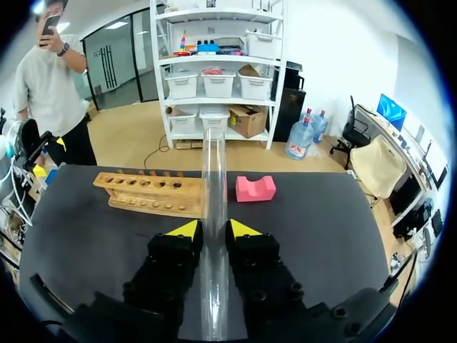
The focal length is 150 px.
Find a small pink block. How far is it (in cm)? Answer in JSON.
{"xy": [262, 189], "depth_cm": 31.1}
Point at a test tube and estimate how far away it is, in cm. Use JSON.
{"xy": [213, 259], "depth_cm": 9.7}
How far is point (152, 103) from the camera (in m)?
2.83
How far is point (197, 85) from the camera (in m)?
1.35
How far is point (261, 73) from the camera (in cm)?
138.2
